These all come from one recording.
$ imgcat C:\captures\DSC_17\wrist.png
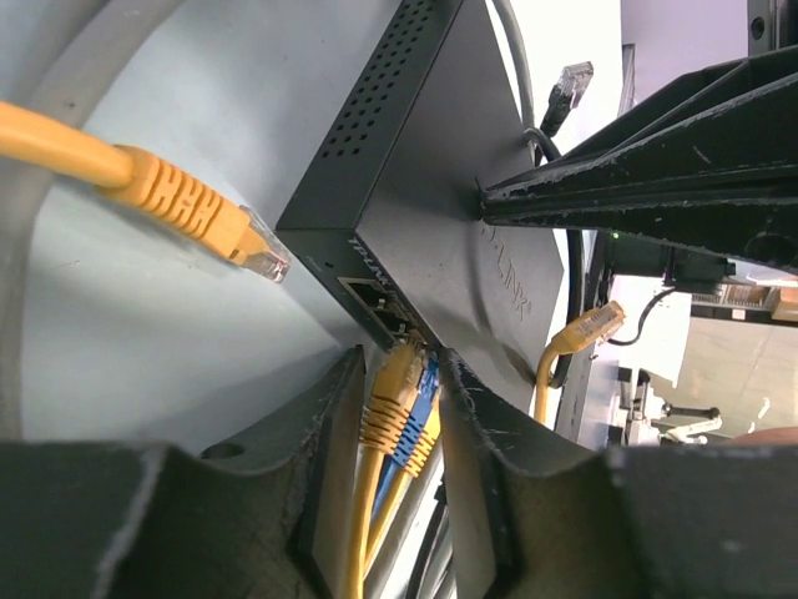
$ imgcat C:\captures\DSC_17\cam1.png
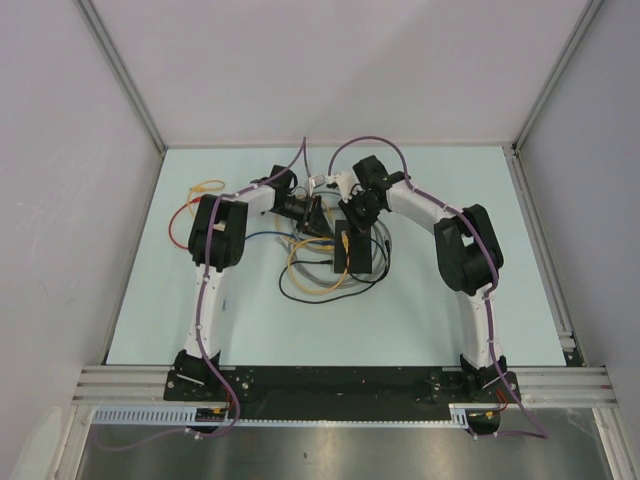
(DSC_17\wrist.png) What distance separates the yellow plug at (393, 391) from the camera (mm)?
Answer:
144
